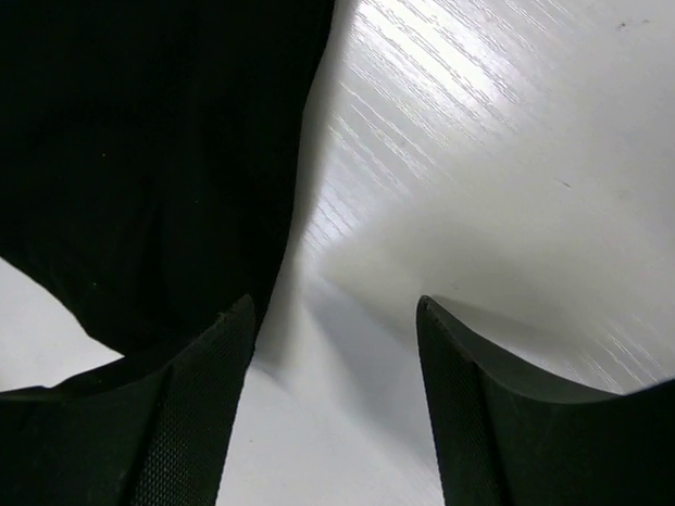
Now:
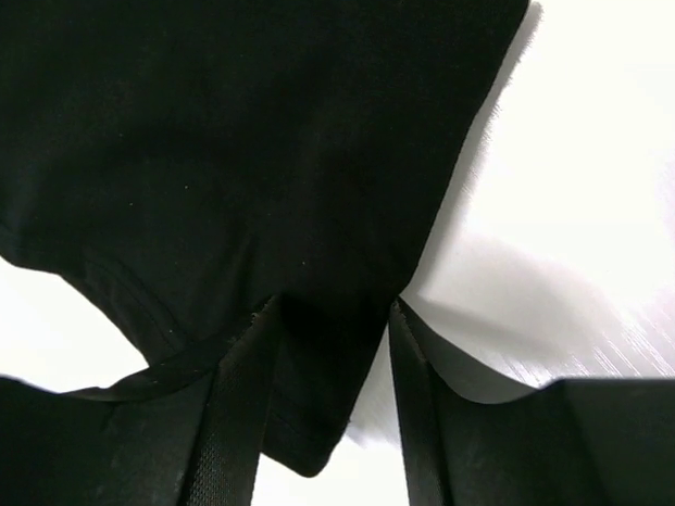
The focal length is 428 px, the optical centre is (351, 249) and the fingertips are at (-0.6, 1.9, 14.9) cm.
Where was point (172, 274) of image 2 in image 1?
[102, 237]
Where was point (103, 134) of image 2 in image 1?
[27, 115]
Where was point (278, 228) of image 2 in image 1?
[183, 180]
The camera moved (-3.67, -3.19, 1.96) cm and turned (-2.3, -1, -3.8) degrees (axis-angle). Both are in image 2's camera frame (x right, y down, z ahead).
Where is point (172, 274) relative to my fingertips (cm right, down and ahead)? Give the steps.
Same point in image 1: (102, 237)
Lens distortion: small
Without the rotation = (102, 237) rotated by (2.3, 1, 3.8) degrees = (113, 204)
Parallax in y = 204 - 274 = -70 px
Pixels from centre = 204 - 249 = -45 px
Depth = (focal length · move down - pixels from centre · move ahead) / parallax = (428 · (-3.19) - (-45) · 1.96) / (-70) = (-1365.32 - (-88.2)) / (-70) = -1277.12 / (-70) = 18.2 cm
Right of the camera = (x - centre x) · depth / focal length = (172 - 351) · 18.2 / 428 = -7.6 cm
Down from the camera = (y - centre y) · depth / focal length = (274 - 249) · 18.2 / 428 = 1.1 cm
From the fingertips = (right, down, depth) - fingertips = (-7.6, 1.1, 18.2) - (-0.6, 1.9, 14.9) = (-7.0, -0.8, 3.3) cm
Is that point where the fingertips would close? no
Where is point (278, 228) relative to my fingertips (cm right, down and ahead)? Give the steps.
Same point in image 1: (183, 180)
Lens distortion: small
Without the rotation = (183, 180) rotated by (2.3, 1, 3.8) degrees = (196, 152)
Parallax in x = 196 - 278 = -82 px
Pixels from centre = 196 - 351 = -155 px
Depth = (focal length · move right - pixels from centre · move ahead) / parallax = (428 · (-3.67) - (-155) · 1.96) / (-82) = (-1570.76 - (-303.8)) / (-82) = -1266.96 / (-82) = 15.5 cm
Right of the camera = (x - centre x) · depth / focal length = (278 - 351) · 15.5 / 428 = -2.6 cm
Down from the camera = (y - centre y) · depth / focal length = (228 - 249) · 15.5 / 428 = -0.8 cm
From the fingertips = (right, down, depth) - fingertips = (-2.6, -0.8, 15.5) - (-0.6, 1.9, 14.9) = (-2.0, -2.7, 0.6) cm
Is that point where the fingertips would close? no
